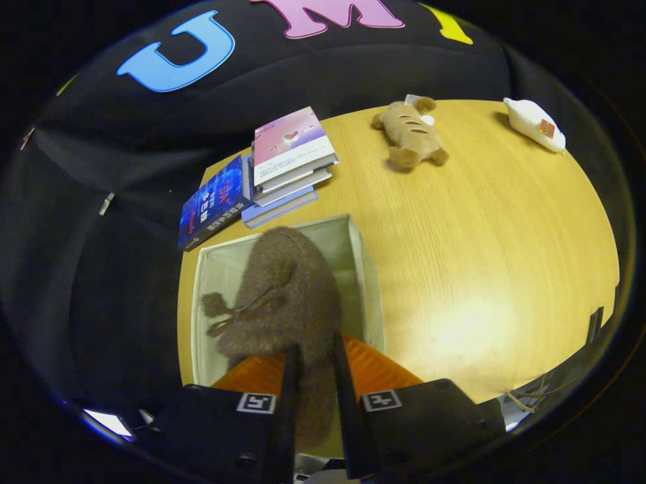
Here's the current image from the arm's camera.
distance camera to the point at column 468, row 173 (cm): 34.4
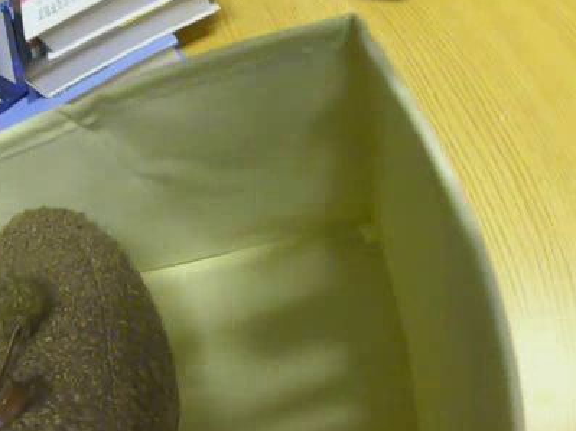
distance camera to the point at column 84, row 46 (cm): 29.6
